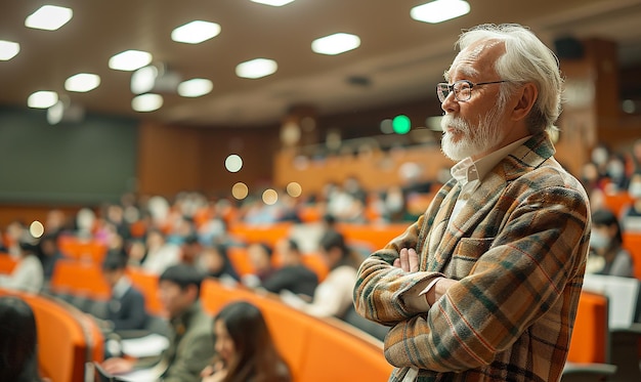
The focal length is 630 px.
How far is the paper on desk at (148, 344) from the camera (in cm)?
456.6
